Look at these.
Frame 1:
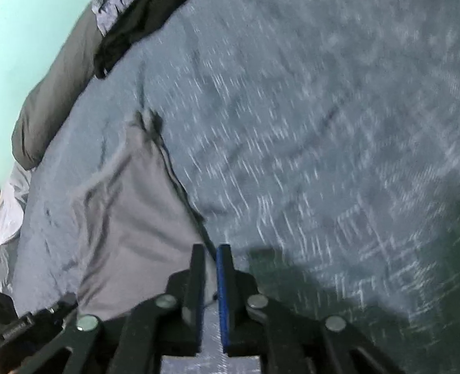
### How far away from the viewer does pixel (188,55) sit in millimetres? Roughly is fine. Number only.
286

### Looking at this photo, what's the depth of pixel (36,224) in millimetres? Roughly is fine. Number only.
625

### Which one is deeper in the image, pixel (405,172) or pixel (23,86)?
pixel (23,86)

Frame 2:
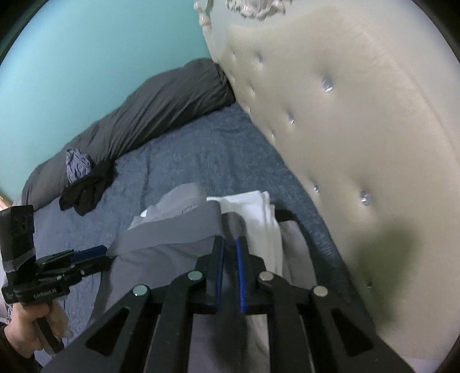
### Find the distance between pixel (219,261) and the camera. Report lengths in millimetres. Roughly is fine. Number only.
88

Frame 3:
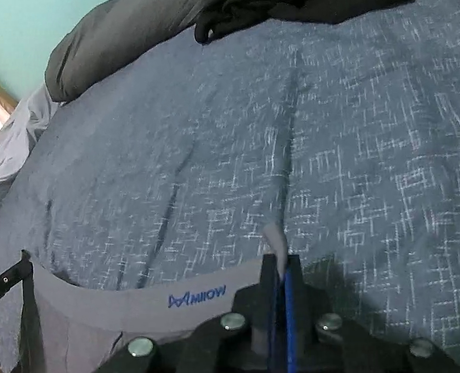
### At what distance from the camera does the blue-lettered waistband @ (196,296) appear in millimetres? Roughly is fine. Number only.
168

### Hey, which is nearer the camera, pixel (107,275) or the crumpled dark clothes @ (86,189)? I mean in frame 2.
pixel (107,275)

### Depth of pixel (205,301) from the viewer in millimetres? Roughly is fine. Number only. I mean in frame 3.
162

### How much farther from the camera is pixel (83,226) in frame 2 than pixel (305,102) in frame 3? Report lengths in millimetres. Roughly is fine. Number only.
275

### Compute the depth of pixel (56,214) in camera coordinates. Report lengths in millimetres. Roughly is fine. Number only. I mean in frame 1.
458

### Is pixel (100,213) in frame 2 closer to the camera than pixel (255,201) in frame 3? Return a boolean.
false

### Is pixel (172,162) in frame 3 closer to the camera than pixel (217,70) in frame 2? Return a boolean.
true

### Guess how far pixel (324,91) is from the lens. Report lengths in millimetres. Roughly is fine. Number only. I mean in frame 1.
145

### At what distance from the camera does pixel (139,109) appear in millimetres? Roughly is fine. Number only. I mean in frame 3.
466

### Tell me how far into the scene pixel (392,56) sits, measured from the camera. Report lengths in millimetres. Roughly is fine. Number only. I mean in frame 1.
117

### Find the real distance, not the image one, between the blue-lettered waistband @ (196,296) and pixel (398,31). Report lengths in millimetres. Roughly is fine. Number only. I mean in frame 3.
306

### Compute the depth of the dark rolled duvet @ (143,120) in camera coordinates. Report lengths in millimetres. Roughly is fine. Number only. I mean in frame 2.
629

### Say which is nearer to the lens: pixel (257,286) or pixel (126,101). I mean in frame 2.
pixel (257,286)

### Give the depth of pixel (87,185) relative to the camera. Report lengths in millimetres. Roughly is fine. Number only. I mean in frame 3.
408

